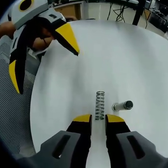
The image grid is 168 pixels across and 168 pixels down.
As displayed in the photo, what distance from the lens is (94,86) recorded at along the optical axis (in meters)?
0.146

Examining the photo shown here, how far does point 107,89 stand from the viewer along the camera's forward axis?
14.0 centimetres

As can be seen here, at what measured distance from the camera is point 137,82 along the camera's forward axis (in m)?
0.134

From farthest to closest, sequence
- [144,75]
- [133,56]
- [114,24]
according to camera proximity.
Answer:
1. [114,24]
2. [133,56]
3. [144,75]

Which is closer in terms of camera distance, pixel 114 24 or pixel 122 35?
pixel 122 35

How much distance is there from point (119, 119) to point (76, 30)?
1.026 ft

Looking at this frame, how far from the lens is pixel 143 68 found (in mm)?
144

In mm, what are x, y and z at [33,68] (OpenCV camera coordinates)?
(-154, -45, 182)

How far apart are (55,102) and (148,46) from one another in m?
0.352

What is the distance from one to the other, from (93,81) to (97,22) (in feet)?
0.976

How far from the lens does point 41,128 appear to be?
12.7 cm

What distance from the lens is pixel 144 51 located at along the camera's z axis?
0.164 metres

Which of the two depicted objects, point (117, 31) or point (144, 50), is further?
point (117, 31)

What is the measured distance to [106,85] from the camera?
0.143 meters

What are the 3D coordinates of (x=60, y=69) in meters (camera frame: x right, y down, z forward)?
(-0.060, -0.036, 0.174)

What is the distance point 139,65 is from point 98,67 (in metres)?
0.111

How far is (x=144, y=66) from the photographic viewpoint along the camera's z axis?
0.478ft
